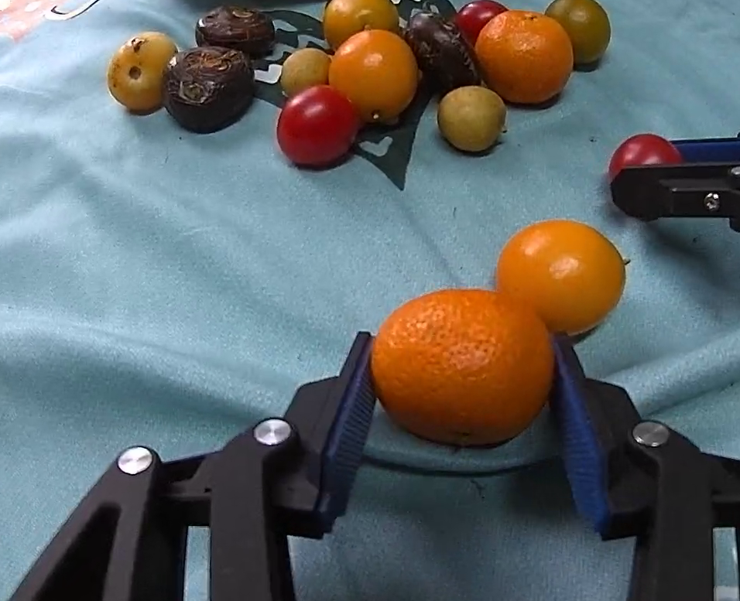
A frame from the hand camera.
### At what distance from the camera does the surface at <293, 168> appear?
6.9 in

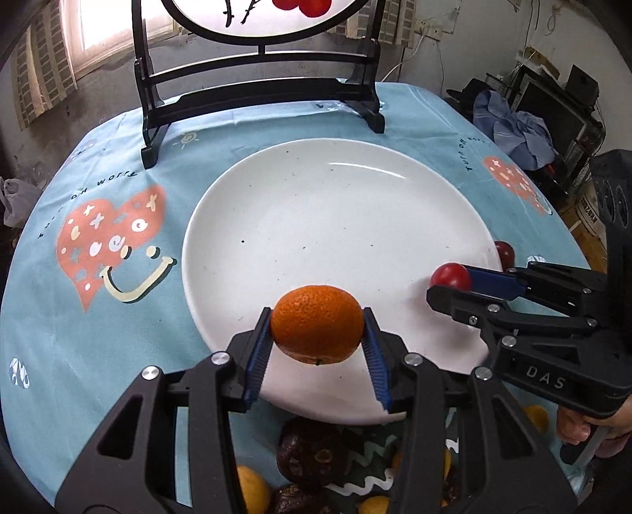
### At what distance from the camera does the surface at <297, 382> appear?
4.8 in

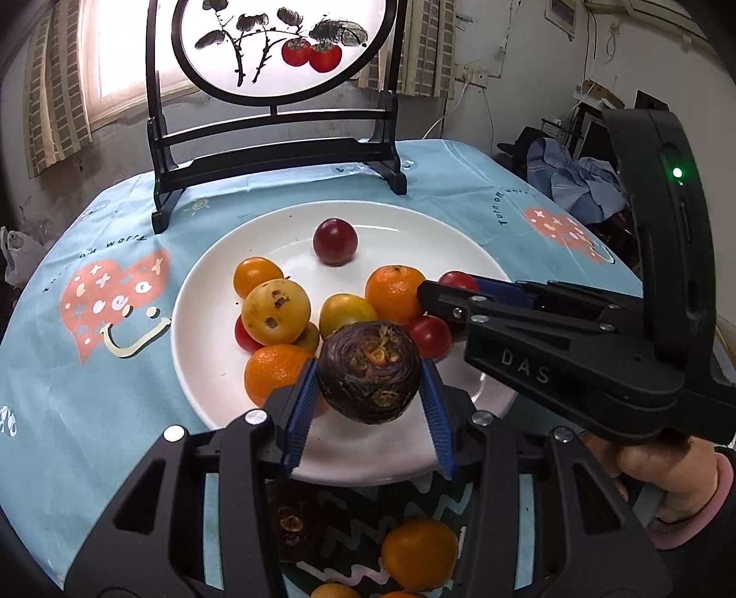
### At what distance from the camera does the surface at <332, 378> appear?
4.1 in

